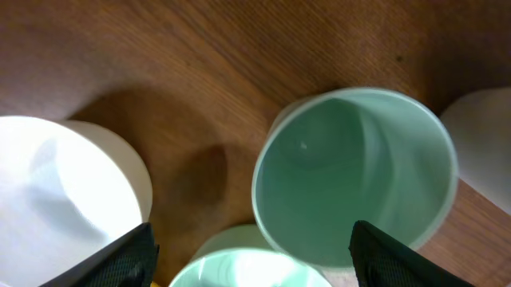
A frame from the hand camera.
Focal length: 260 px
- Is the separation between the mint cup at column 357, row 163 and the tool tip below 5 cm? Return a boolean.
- false
